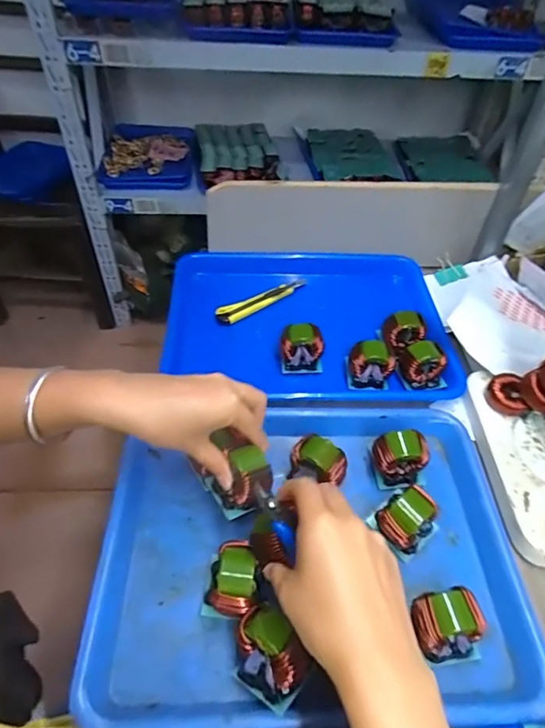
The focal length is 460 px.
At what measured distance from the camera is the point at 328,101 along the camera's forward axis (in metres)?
1.251

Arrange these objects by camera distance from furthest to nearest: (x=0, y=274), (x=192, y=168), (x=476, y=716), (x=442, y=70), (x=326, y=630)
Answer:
(x=0, y=274)
(x=192, y=168)
(x=442, y=70)
(x=476, y=716)
(x=326, y=630)

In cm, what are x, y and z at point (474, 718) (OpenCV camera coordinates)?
(13.4, 23.3, 31.5)

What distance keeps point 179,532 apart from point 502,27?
1.274 metres

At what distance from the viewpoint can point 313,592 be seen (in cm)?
26.6

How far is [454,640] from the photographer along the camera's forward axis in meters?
0.344

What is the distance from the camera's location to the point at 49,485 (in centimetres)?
123.6

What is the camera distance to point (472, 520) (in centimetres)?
42.2

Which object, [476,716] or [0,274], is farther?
[0,274]

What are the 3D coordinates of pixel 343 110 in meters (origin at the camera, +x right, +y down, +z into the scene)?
(0.211, -0.749, 1.312)

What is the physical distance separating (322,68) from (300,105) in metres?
0.267

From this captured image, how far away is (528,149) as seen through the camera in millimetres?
525

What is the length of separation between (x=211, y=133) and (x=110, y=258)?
1.647 ft

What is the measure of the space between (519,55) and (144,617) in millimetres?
1278

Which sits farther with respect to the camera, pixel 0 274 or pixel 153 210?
pixel 0 274

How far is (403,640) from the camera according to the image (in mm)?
242

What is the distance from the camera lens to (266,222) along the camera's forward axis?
155.0 cm

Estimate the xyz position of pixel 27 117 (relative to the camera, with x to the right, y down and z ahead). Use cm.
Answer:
(-83.0, -83.8, 152.8)

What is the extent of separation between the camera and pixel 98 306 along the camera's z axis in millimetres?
1751

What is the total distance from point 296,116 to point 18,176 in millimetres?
851

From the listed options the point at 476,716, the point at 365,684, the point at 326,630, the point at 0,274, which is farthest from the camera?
the point at 0,274

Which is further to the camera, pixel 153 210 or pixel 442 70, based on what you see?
pixel 153 210

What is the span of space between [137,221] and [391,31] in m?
0.946
